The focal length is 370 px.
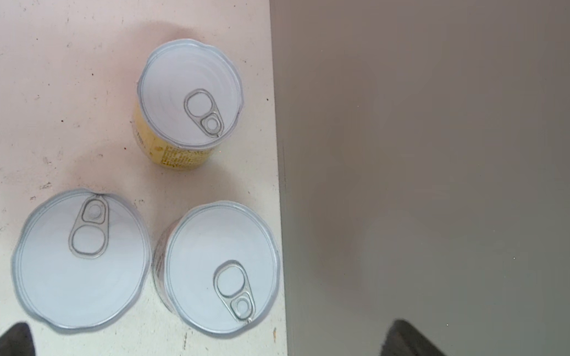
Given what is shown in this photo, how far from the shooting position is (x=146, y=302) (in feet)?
0.851

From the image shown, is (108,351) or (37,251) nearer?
(37,251)

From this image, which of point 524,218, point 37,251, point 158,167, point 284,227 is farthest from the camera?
point 284,227

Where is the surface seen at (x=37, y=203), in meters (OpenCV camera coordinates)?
(-0.176, 0.018, 0.236)

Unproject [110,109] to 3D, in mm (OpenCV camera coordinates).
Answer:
(-139, -50, 269)

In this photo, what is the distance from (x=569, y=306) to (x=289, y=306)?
0.620 ft

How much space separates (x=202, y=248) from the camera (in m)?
0.225

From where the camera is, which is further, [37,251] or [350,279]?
[350,279]

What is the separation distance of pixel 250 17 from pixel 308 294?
0.760ft

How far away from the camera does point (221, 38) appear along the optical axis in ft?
1.062

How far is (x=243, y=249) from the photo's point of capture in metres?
0.236

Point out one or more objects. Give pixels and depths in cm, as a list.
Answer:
- yellow can (188, 98): 23.7 cm

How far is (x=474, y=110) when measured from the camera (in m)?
0.163

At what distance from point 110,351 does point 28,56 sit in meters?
0.214

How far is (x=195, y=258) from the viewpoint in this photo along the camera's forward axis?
8.74 inches

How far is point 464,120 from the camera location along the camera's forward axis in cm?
16.7

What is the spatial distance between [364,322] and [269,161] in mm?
143

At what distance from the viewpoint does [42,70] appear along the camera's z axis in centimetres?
25.0
